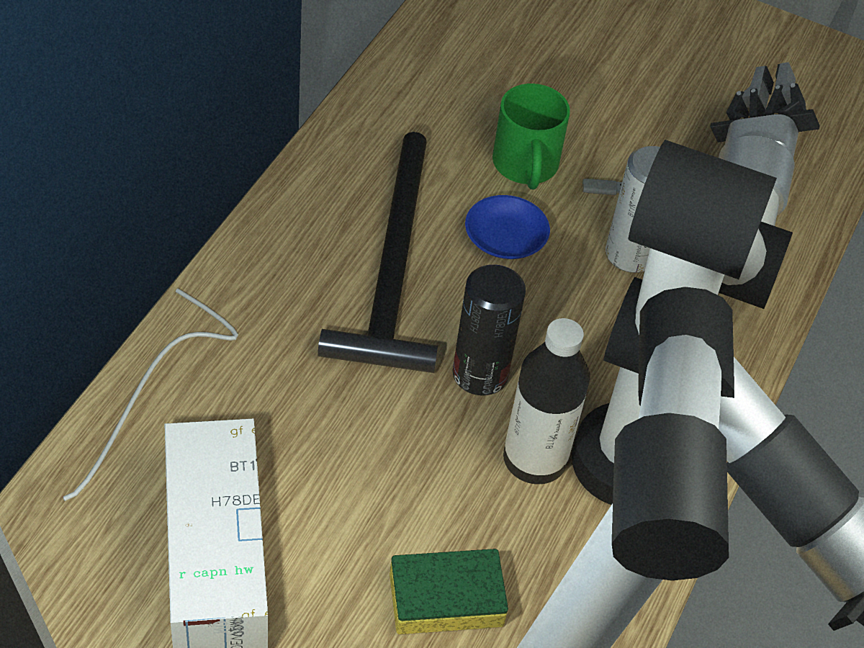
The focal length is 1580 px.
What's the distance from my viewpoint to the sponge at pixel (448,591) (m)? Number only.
1.31
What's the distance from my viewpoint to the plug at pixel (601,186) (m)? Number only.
1.65
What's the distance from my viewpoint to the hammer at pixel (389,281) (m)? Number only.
1.52
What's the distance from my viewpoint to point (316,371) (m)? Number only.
1.47
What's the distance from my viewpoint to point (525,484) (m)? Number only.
1.42
